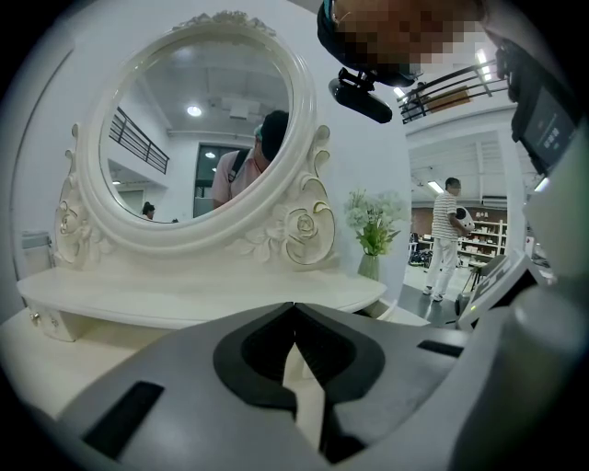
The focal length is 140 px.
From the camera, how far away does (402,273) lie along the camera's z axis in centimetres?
60.3

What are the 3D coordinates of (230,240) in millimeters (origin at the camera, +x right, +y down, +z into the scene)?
(-111, 9, 229)

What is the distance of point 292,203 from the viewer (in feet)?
0.88

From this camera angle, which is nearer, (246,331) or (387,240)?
(246,331)

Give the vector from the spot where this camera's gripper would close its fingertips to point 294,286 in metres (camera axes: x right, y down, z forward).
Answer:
(-0.009, 0.034, 0.118)

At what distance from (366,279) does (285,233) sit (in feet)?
0.62

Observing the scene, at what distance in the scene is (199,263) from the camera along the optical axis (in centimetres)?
21.1

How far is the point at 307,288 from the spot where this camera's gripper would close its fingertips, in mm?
120

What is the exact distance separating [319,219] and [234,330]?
0.858ft

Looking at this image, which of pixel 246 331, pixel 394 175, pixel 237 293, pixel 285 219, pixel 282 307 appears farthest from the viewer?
pixel 394 175

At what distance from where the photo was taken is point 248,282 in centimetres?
23.0

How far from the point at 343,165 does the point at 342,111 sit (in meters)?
0.18

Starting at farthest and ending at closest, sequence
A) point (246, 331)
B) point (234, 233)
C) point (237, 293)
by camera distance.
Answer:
point (234, 233) > point (237, 293) > point (246, 331)

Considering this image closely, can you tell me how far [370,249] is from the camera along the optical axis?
0.30 m

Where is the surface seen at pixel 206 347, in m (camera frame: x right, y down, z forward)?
(-0.040, 0.051, 0.046)

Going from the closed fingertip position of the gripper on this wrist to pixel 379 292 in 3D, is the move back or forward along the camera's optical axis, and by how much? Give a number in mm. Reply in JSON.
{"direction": "forward", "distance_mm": 87}

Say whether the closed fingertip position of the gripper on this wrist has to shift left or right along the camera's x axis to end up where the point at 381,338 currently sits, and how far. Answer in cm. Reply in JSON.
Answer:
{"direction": "right", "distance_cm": 3.5}

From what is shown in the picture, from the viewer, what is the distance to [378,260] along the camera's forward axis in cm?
31.1

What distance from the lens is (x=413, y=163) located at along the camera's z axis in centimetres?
249.5

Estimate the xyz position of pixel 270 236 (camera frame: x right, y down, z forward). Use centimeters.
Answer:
(-4.6, 0.3, 25.7)

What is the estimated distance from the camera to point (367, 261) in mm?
314

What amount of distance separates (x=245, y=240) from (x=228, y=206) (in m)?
0.07

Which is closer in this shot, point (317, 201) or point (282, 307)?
point (282, 307)

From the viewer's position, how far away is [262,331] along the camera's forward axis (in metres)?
0.07

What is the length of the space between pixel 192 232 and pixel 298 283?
0.20m

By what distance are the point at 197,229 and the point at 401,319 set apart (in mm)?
445
